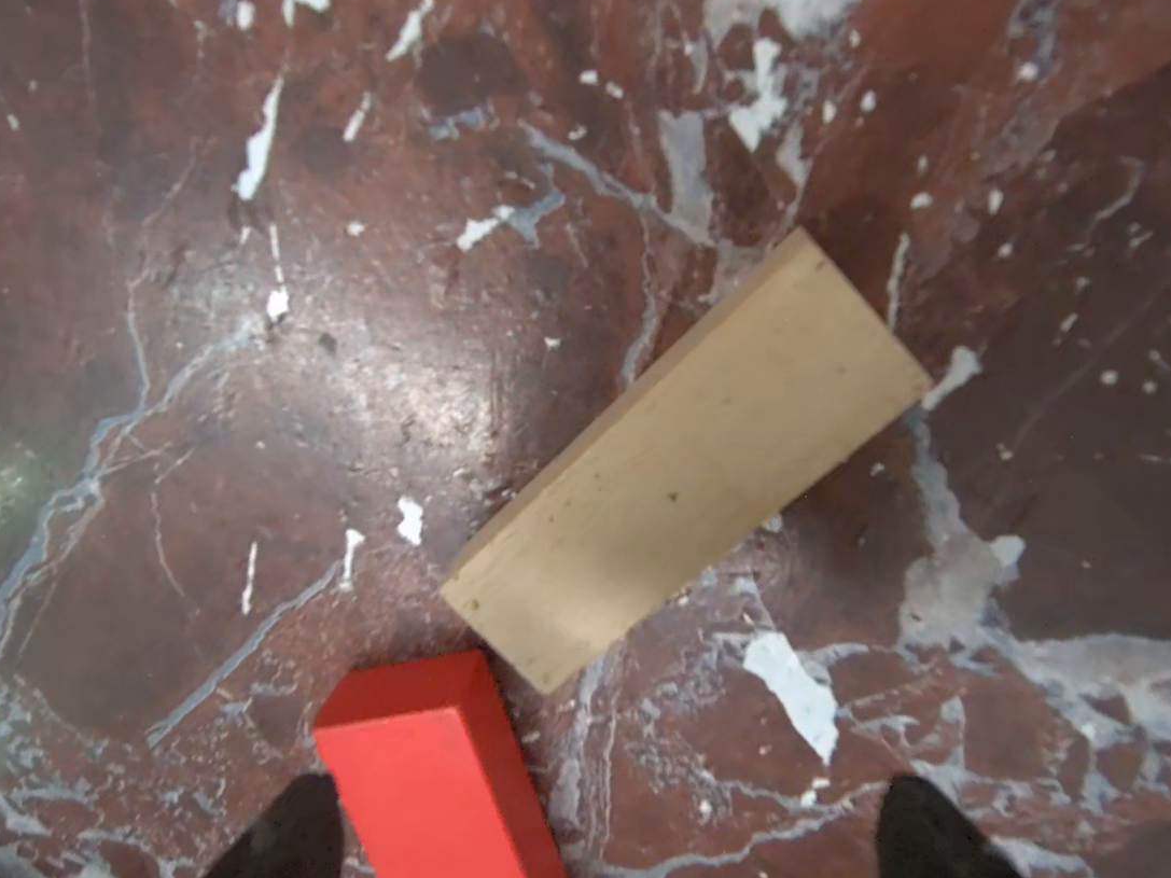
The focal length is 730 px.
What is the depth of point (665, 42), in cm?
10.0
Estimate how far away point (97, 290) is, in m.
0.124
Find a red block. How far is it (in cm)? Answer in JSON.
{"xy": [446, 816], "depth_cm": 13.1}
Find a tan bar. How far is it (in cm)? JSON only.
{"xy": [683, 465], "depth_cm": 10.4}
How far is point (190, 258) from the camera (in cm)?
12.0
